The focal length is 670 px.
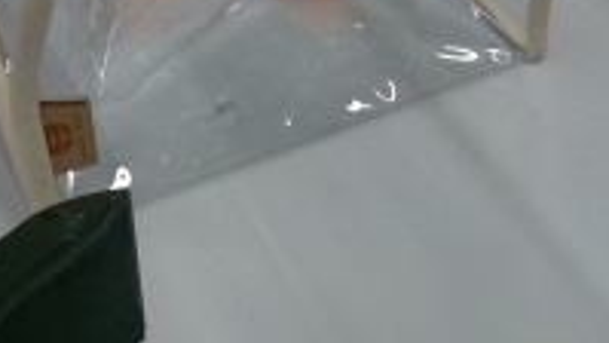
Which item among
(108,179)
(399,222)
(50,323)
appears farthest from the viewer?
(108,179)

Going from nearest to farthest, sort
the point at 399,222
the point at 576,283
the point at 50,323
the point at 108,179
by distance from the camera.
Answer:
the point at 50,323
the point at 576,283
the point at 399,222
the point at 108,179

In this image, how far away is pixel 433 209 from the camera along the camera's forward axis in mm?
280

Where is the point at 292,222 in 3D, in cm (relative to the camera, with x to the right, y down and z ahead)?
(-0.4, 2.1, 28.0)

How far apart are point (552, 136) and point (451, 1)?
106 mm

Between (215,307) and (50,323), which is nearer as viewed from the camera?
(50,323)

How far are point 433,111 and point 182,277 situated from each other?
0.451 feet

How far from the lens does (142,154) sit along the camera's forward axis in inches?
12.04

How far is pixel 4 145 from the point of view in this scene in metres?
0.306

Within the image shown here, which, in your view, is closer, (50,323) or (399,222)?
(50,323)

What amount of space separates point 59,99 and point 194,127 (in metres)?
0.071

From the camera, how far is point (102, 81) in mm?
334

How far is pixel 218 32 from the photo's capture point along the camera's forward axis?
0.354 m

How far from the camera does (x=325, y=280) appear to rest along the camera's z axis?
0.263 meters

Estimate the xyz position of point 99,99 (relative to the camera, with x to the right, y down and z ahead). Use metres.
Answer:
(-0.094, -0.034, 0.326)

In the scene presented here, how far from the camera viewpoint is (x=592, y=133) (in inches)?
11.89

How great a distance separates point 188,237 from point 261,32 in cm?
12.7

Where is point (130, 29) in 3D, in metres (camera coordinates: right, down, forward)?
(-0.088, -0.073, 0.356)

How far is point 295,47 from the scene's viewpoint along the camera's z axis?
34.6 cm

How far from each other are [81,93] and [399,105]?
0.141 metres

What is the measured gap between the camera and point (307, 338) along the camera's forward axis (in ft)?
0.816

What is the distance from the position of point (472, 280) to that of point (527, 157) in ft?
0.231
